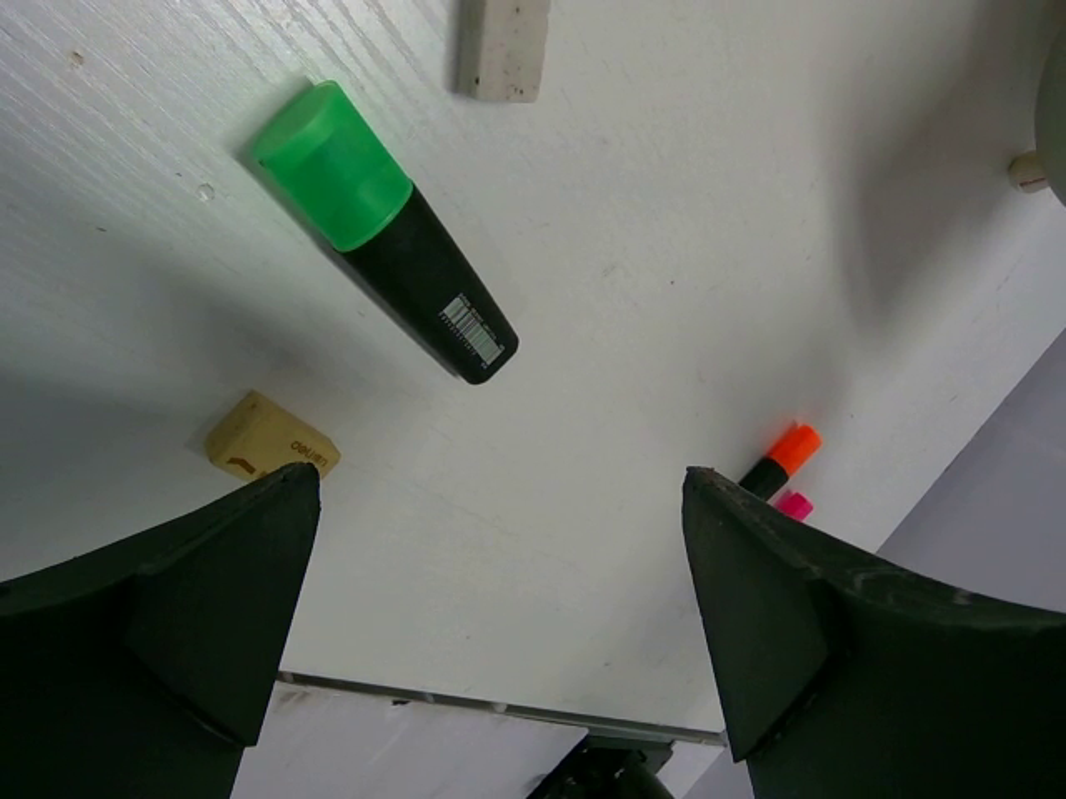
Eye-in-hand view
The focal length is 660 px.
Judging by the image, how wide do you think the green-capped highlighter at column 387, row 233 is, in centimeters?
Looks like 2.7 centimeters.
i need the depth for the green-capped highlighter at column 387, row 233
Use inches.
It's roughly 6.7 inches from the lens.
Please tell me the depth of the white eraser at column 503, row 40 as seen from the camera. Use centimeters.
I'd estimate 16.7 centimeters.
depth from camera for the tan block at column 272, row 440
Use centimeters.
18.7 centimeters.
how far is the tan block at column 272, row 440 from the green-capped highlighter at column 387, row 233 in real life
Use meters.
It's about 0.068 meters.
